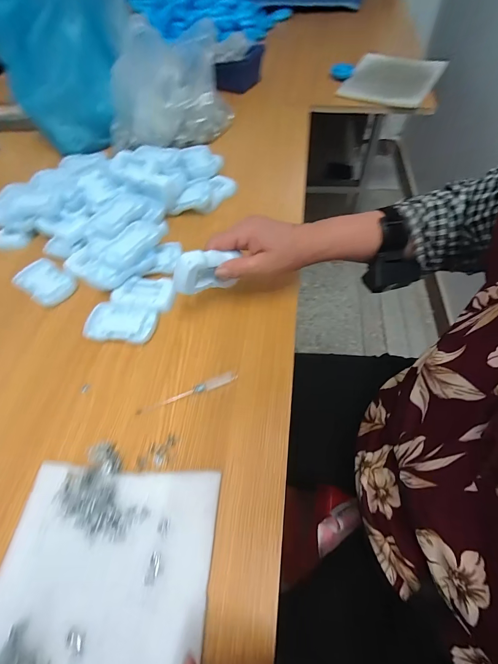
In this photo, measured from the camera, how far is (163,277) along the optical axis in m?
0.480

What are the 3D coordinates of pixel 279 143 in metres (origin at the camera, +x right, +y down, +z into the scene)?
(0.125, -0.737, 1.253)

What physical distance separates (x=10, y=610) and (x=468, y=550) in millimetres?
376

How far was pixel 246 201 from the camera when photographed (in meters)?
1.460

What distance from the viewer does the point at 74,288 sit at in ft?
1.562

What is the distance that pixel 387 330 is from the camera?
131.5 centimetres

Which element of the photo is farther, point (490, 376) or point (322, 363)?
point (322, 363)

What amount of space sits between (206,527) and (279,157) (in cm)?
137.9

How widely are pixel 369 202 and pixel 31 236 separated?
1821 millimetres

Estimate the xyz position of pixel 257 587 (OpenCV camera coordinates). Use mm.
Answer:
(8, 222, 259)

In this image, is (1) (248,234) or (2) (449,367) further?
(1) (248,234)

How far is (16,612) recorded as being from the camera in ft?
0.841

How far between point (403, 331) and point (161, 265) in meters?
1.140

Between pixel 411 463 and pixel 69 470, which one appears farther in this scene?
pixel 69 470

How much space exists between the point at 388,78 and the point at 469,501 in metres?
0.969

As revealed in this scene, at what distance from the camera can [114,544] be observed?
280 millimetres

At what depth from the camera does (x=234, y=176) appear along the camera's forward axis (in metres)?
1.310

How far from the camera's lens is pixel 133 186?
1.777 feet

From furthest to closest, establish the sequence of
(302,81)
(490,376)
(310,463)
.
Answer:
(302,81) > (310,463) > (490,376)

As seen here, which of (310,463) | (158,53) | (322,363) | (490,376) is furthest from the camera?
(158,53)

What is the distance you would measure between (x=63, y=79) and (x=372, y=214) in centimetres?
63.0

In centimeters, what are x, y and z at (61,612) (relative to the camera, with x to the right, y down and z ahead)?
(-15.5, 23.4, 25.6)

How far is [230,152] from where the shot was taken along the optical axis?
1177 millimetres
